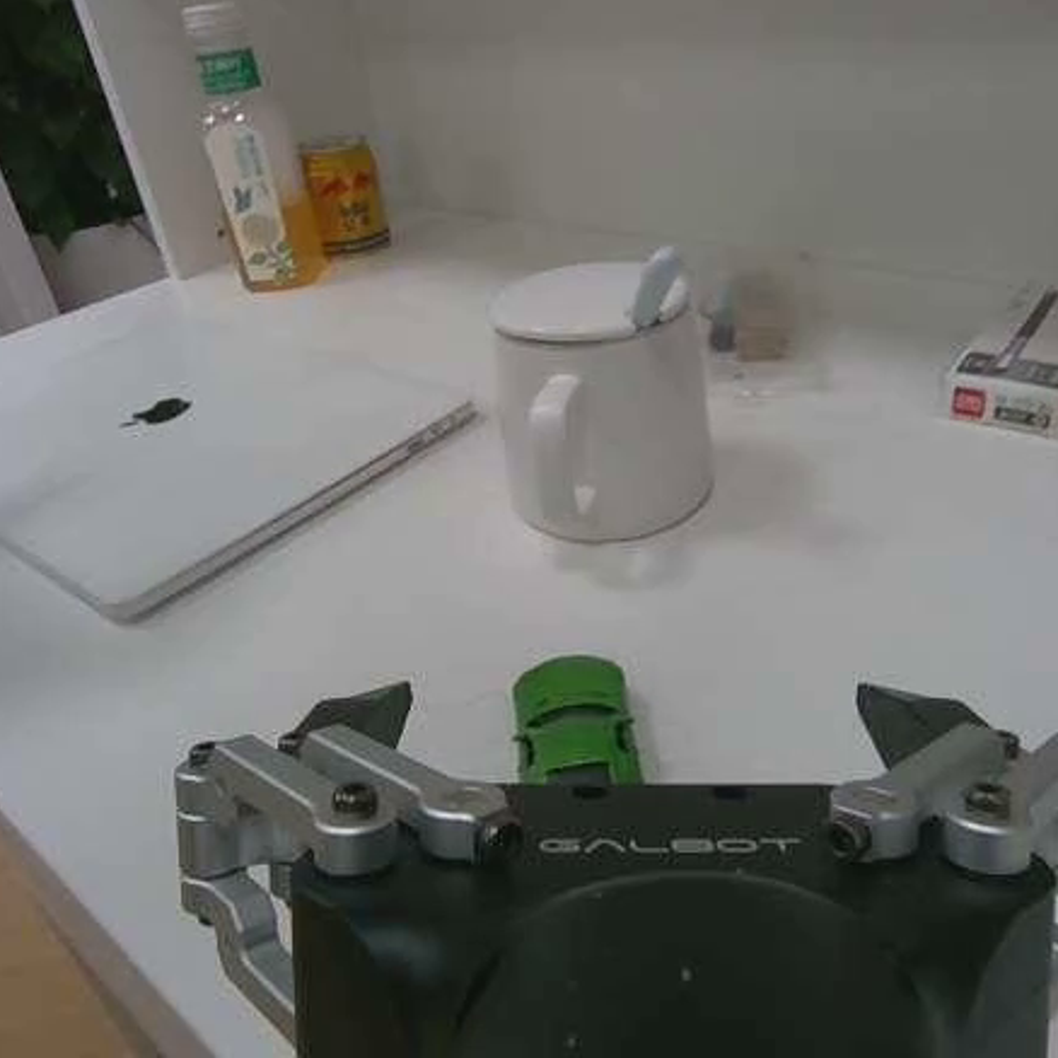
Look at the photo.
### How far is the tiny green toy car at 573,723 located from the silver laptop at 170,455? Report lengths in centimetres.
about 30.4cm

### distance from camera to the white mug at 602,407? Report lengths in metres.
about 0.357m

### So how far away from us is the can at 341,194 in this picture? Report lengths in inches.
about 29.3in

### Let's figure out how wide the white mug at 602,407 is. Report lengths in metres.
about 0.086m

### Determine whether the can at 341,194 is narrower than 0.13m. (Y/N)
Y

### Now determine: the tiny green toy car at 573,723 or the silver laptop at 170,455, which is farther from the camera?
the silver laptop

